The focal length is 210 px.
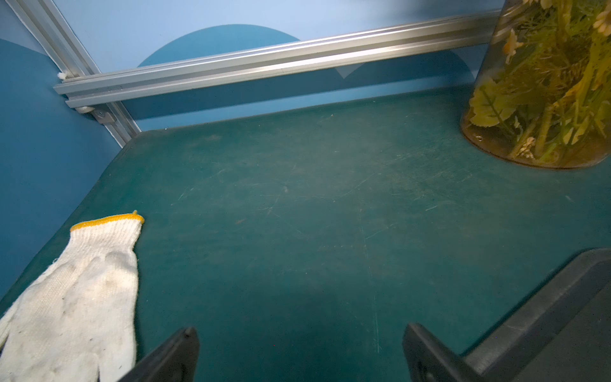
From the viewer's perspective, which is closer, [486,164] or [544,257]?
[544,257]

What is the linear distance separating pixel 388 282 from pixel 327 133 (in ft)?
0.651

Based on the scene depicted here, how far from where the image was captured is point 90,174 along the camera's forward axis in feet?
1.073

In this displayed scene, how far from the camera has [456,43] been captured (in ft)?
0.972

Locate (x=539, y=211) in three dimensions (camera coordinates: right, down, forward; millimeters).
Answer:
(210, 7, 189)

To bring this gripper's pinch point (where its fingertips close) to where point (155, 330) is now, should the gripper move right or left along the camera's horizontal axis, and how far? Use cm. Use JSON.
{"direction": "left", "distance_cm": 11.0}

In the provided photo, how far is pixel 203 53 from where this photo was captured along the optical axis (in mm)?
337

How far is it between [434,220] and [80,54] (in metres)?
0.513

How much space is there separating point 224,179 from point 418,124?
0.861ft

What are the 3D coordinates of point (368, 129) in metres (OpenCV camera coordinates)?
(0.091, -0.092, 0.293)

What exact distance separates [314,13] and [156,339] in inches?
16.01

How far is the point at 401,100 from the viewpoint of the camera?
0.330 metres

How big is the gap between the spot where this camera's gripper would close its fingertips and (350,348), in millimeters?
68

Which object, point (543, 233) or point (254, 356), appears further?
point (543, 233)

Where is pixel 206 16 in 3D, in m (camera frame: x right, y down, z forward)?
(-0.138, -0.251, 0.309)

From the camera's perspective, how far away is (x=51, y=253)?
221mm

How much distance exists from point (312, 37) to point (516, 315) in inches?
15.19

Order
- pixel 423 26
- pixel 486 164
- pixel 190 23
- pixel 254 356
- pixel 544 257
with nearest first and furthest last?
pixel 254 356 → pixel 544 257 → pixel 486 164 → pixel 423 26 → pixel 190 23

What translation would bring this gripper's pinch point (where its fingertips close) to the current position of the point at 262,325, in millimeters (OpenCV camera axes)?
(-29, 33, 59)

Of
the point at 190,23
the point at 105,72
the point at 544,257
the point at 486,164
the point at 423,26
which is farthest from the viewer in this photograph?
the point at 105,72

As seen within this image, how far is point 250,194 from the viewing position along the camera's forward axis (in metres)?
0.240

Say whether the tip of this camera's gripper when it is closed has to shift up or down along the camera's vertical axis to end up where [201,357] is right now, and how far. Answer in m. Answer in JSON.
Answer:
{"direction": "down", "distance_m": 0.049}

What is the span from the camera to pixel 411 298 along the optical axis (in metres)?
0.155

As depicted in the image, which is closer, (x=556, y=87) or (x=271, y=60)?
(x=556, y=87)

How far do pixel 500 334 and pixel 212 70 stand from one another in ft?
1.355

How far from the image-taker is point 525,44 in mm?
187

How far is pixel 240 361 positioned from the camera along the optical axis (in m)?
0.142
